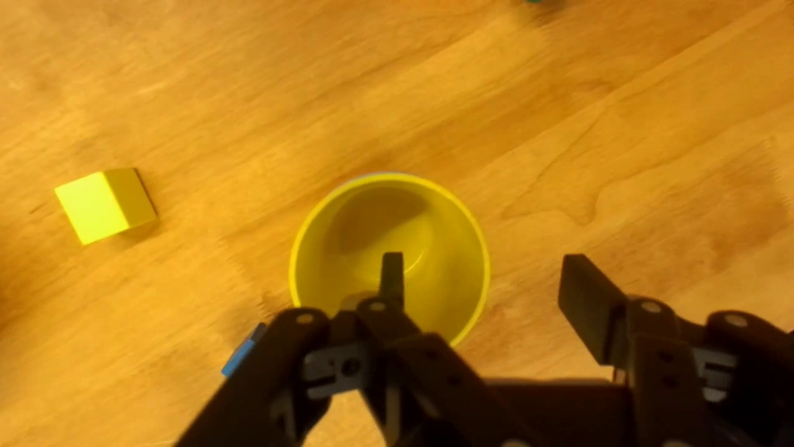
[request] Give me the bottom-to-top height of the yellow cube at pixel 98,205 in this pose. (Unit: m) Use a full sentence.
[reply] In this pose, the height of the yellow cube at pixel 98,205 is 0.029 meters.
